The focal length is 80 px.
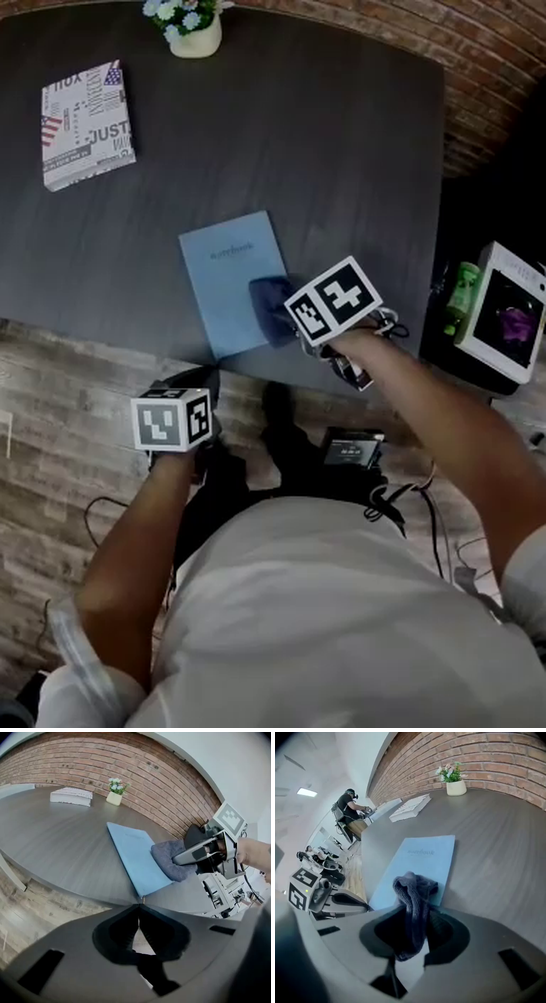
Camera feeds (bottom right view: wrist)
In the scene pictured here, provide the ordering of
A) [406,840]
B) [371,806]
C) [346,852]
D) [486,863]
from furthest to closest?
[346,852] → [371,806] → [406,840] → [486,863]

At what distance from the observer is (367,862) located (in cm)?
29.8

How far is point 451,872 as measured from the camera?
0.13 meters

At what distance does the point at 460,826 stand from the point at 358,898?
0.34 meters

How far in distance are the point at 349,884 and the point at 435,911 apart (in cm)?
241.4

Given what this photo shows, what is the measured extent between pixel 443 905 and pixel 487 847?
0.15 m

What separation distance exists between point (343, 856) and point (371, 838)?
178.11 inches

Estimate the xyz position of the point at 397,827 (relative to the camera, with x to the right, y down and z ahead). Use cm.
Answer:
(-6.3, -18.8, 34.9)

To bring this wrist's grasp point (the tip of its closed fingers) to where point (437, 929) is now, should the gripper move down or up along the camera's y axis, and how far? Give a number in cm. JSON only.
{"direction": "down", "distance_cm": 1.8}

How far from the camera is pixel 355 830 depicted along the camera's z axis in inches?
48.75

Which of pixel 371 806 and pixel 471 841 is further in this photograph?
pixel 371 806

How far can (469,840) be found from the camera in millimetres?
149

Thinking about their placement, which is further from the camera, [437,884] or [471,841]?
[471,841]

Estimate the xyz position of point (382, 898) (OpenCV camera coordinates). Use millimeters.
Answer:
(-62, 68, 166)

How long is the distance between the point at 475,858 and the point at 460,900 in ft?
0.27

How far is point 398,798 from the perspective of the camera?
1.14 m

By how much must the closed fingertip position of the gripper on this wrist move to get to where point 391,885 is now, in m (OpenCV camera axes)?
(-0.043, -0.010, 0.066)

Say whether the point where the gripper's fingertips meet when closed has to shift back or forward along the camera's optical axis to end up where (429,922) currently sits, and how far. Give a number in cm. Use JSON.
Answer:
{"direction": "back", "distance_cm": 2.0}

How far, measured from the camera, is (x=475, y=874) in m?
0.11

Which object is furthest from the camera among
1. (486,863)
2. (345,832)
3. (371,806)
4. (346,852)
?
(346,852)

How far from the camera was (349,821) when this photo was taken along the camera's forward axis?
109.3 cm

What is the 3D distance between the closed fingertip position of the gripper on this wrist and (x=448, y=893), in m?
0.06

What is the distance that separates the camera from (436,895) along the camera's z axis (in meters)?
0.12

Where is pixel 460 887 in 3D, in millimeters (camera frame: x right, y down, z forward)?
(81, 34, 115)

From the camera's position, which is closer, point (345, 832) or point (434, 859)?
point (434, 859)

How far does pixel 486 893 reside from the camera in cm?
8.9

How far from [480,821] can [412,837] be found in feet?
0.70
